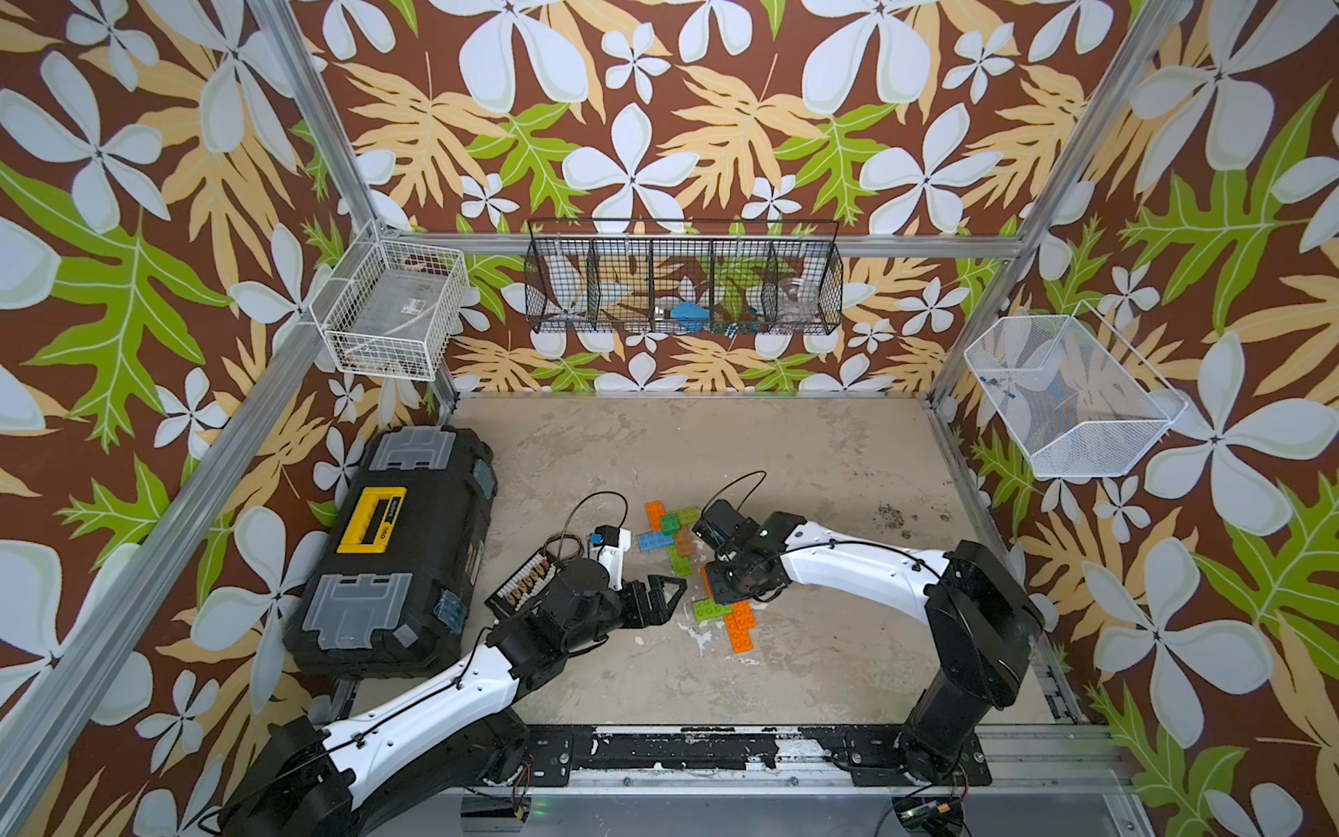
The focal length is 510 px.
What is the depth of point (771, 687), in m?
0.829
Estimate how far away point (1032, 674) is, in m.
0.844
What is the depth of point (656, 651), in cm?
85.9
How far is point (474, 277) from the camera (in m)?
1.027
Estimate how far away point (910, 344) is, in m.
1.171
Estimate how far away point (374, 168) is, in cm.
86.1
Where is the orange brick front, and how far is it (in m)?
(655, 510), 1.011 m
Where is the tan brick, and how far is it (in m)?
(685, 549), 0.955 m
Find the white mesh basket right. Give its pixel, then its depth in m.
(1055, 383), 0.894 m
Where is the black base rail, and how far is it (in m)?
(868, 755), 0.758 m
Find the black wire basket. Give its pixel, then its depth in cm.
(756, 277), 99.3 cm
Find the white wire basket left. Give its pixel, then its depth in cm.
(388, 310), 86.7 cm
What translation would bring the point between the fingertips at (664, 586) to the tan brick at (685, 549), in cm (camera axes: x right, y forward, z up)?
3.7, 15.7, 2.7
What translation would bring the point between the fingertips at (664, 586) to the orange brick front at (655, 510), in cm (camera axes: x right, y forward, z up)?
-1.9, 21.3, 9.2
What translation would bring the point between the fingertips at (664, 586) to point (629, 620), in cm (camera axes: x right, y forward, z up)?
-4.9, -8.6, -2.3
